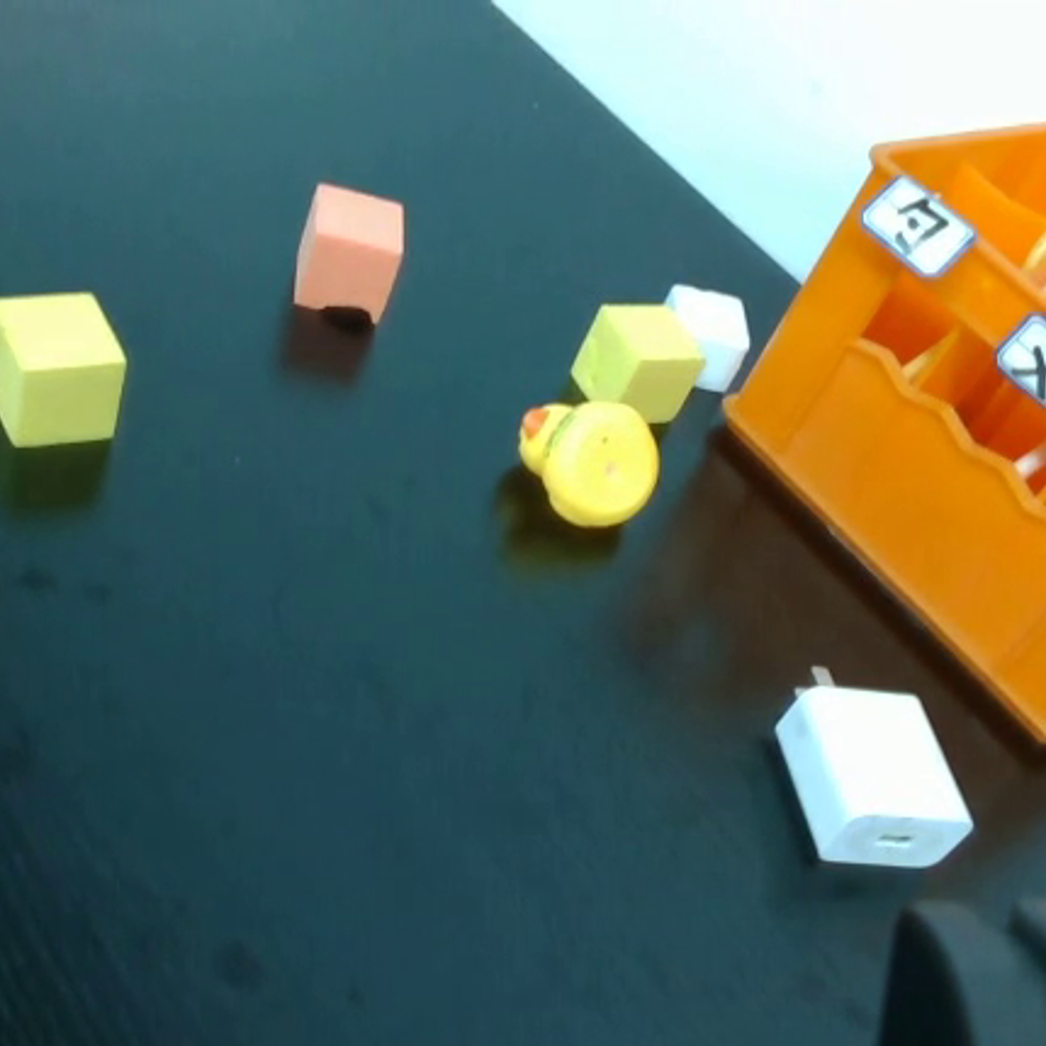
Determine whether the white charger is narrower than 0.02 m.
Options: No | Yes
Answer:
No
Estimate how far the white charger at [872, 774] lies from the holder at [996, 512] in the physical scene.
Options: 0.130 m | 0.045 m | 0.076 m | 0.222 m
Answer:
0.130 m
